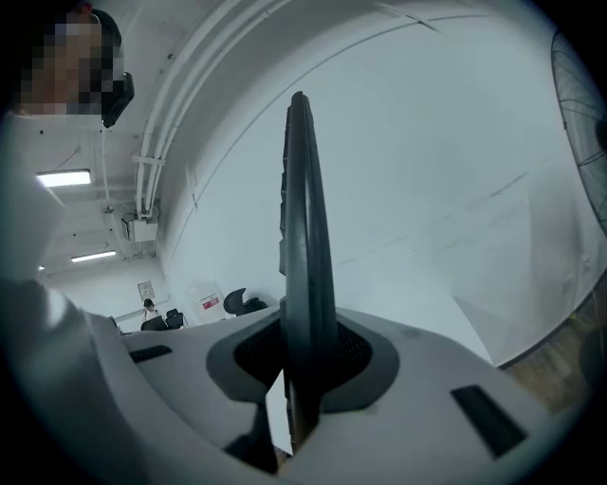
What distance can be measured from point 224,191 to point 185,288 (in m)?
2.30

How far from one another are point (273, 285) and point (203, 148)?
1.50m

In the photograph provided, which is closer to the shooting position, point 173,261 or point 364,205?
point 364,205

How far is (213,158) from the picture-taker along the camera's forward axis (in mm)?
1028

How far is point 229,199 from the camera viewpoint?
97.8 centimetres

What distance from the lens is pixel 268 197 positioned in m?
0.79

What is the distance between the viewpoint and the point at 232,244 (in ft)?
3.39

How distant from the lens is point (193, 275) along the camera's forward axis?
170.6 centimetres

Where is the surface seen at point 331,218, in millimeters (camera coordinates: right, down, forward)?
(120, -95, 631)

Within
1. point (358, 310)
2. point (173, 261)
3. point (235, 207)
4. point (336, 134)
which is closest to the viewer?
point (336, 134)

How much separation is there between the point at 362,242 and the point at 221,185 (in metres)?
1.09

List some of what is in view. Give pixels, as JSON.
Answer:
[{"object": "keyboard", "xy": [302, 219]}]

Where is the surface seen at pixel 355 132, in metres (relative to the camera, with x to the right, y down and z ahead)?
(0.215, -0.458, 0.509)

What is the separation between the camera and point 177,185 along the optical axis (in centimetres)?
158.5

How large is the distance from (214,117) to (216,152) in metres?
0.43

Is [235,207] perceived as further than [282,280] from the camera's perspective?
Yes

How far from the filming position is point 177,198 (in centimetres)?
161.9

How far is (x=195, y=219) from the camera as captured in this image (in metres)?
1.35
